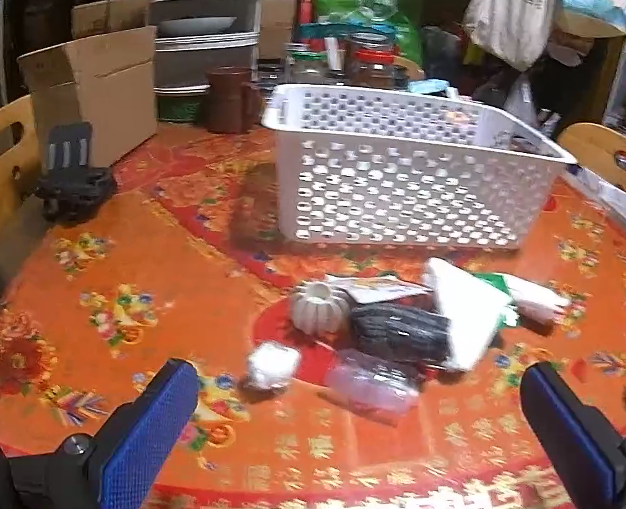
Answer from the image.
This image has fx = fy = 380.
Is the desk at pixel x=60, y=307 at less than 12 cm from the camera?
1) Yes
2) No
2) No
Is the white perforated basket at pixel x=401, y=183 at less than 60 cm from the camera?
1) No
2) Yes
2) Yes
Is the dark knitted roll at pixel x=401, y=332 at less than 14 cm from the camera?
1) Yes
2) No
2) No
Is the small white wad at pixel x=274, y=366 at less than 12 cm from the camera?
1) No
2) Yes
1) No
Is pixel x=368, y=57 at less than 35 cm from the camera?
1) No
2) Yes
1) No
Is pixel x=574, y=430 at less than 14 cm from the camera?
1) No
2) Yes
2) Yes
what is distance between pixel x=435, y=485 and the white perforated basket at pixel x=401, y=183
1) 24 cm
2) 17 cm
3) 8 cm
4) 12 cm
1) 24 cm
